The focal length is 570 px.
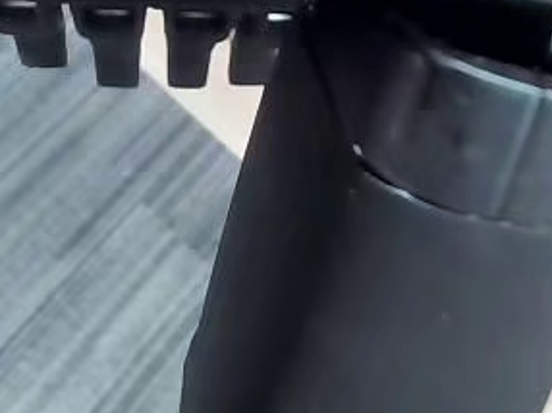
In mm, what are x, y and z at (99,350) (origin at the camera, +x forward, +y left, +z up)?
(584, 181, -147)

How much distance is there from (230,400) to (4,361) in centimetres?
56.6

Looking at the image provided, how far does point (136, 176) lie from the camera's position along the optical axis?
633mm

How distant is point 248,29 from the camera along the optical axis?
4.39 inches

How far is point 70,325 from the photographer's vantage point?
22.73 inches

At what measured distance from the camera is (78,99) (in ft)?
2.05

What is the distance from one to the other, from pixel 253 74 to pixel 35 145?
1.761 feet

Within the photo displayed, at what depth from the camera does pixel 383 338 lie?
0.173ft

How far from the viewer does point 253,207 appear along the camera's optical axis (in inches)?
2.38

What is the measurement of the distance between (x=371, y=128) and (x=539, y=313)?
2.2cm

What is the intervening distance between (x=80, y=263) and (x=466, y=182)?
0.59 m

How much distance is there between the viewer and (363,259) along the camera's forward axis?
0.05 metres

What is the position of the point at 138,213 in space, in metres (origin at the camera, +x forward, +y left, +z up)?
(0.626, 0.153, -0.008)

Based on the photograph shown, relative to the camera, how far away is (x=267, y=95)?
0.06 metres

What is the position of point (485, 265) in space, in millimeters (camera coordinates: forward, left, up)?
(50, -17, -5)

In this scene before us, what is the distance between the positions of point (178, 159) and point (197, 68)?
0.54 m

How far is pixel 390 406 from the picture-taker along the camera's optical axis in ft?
0.18

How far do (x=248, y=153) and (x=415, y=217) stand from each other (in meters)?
0.02
